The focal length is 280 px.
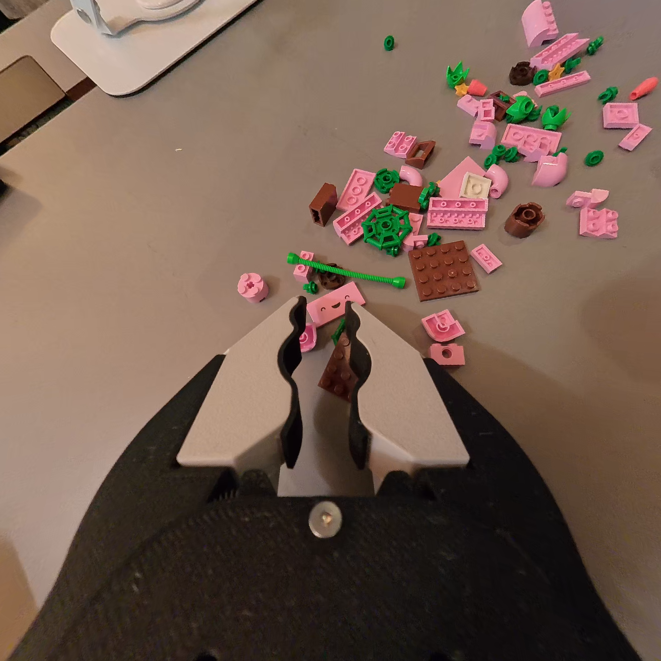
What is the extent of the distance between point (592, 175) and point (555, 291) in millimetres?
80

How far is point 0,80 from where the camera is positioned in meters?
0.28

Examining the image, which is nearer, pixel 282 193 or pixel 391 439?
pixel 391 439

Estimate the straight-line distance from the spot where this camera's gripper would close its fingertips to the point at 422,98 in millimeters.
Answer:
173

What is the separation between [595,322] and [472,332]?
0.199 ft

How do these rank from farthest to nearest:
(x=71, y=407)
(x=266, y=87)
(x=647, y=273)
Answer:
(x=266, y=87)
(x=71, y=407)
(x=647, y=273)

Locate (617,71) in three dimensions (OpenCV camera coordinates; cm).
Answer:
(18.9, -17.1, 18.3)

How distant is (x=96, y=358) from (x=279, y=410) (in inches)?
6.61

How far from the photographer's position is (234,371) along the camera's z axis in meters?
0.09

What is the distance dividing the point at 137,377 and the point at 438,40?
324 mm

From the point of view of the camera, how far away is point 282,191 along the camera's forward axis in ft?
0.64

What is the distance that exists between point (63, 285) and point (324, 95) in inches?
9.35

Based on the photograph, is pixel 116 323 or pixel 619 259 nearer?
pixel 619 259

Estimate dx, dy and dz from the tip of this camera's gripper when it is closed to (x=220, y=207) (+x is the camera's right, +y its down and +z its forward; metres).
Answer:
(-0.078, -0.073, 0.044)

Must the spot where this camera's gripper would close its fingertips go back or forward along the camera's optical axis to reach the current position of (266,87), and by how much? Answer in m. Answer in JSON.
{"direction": "forward", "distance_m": 0.071}

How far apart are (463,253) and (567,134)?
0.365 feet

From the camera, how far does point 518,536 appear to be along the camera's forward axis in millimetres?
52

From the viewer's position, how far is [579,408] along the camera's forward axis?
0.13 metres

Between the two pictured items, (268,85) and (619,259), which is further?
(268,85)

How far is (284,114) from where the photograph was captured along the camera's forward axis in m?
0.21

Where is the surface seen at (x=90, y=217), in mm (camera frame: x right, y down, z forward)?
(-182, -86, 210)

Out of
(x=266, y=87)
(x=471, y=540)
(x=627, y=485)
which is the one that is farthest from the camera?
(x=266, y=87)

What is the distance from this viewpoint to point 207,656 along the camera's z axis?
0.04 metres

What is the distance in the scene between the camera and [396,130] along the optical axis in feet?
0.64

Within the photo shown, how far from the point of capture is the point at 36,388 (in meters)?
0.17

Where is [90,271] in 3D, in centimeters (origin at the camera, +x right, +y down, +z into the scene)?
(-16.9, -4.2, 19.6)

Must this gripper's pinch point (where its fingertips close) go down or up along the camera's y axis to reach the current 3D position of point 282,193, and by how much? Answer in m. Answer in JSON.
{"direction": "up", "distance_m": 0.080}
